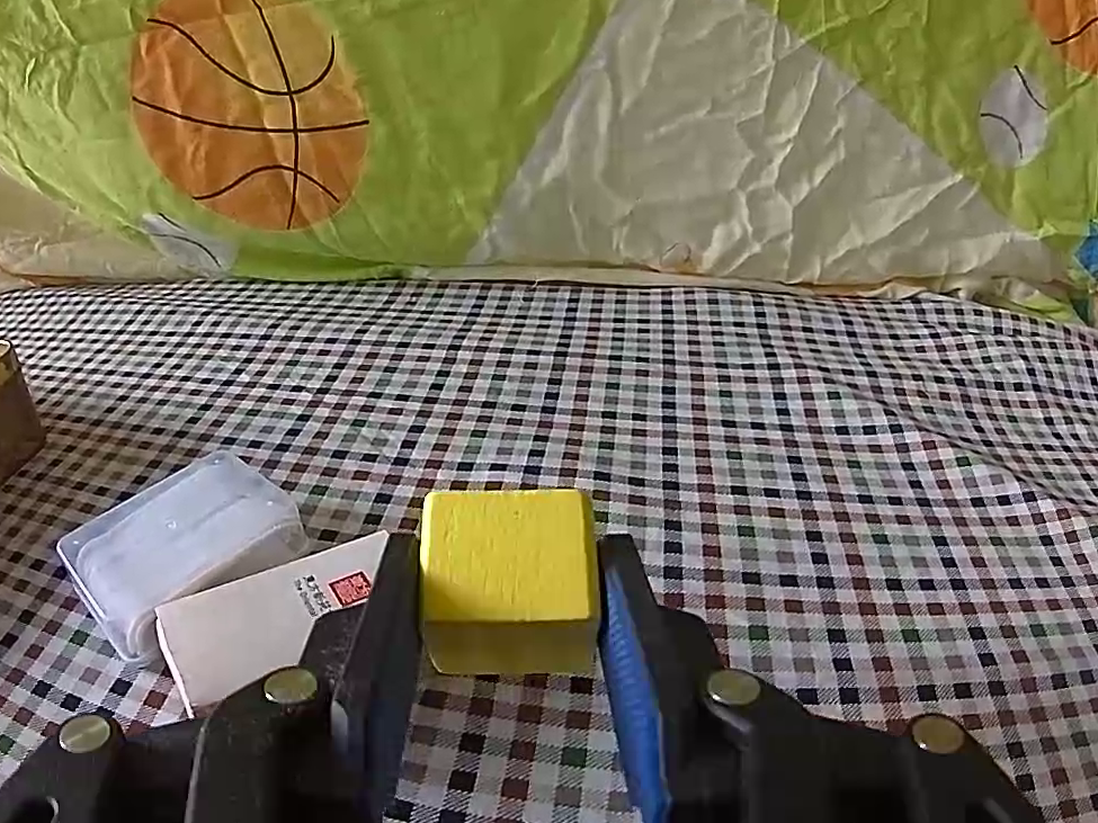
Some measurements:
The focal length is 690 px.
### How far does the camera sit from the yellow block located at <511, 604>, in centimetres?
It's 10.3 cm away.

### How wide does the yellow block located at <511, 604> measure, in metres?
I'd put it at 0.028 m.

